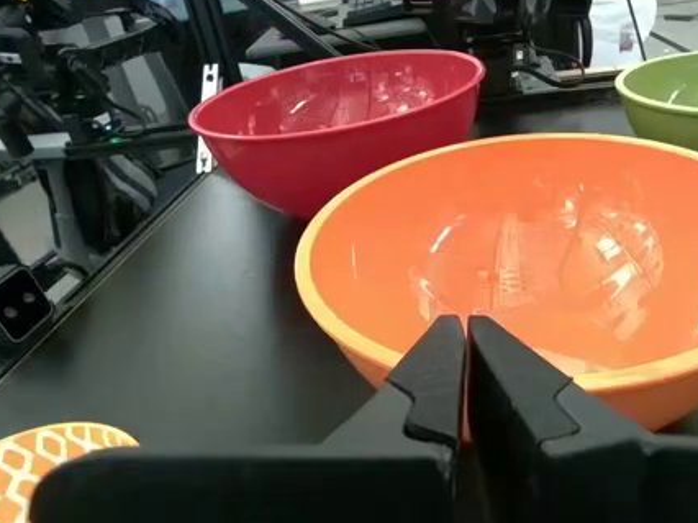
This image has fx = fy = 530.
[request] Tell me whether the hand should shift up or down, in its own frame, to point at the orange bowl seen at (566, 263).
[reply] Down.
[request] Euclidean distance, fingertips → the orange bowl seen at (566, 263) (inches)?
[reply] 8.3 inches.
